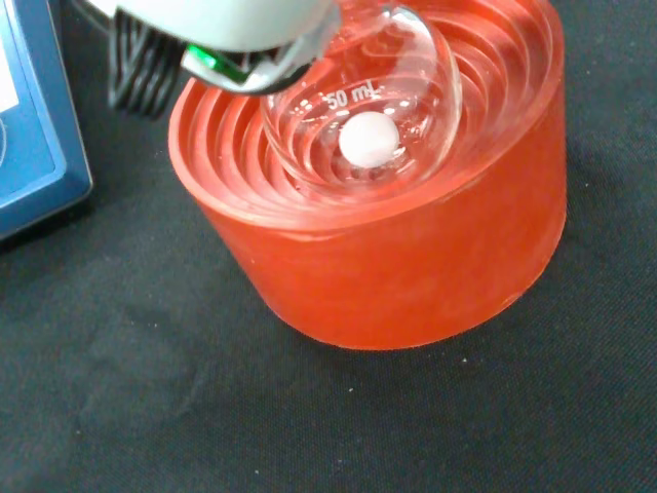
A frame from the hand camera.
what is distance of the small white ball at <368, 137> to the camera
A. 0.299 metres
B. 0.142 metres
B
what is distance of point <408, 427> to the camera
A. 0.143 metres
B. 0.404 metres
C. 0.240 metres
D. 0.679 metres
A
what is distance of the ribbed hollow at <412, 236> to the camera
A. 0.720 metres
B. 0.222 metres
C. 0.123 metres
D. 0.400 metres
C
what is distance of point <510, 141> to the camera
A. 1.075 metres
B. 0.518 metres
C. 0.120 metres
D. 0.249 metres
C
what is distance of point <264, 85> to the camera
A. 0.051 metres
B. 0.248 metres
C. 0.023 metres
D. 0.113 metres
D
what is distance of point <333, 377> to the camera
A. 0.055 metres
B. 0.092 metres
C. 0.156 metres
C
